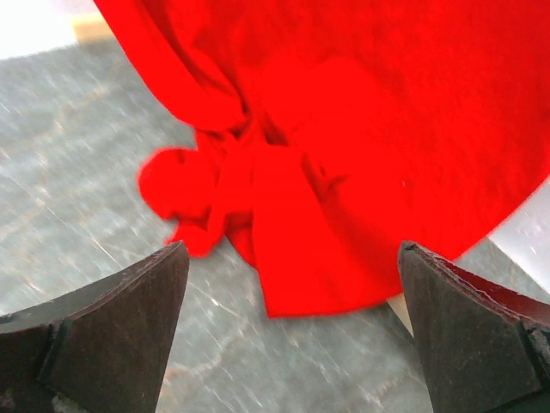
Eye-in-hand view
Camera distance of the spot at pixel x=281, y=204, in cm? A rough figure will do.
25
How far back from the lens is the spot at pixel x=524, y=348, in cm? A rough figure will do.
6
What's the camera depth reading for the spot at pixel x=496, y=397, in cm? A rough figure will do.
7
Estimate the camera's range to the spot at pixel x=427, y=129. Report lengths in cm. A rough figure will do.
23
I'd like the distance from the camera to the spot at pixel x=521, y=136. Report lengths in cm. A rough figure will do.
19
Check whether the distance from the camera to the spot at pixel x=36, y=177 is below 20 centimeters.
Nope.
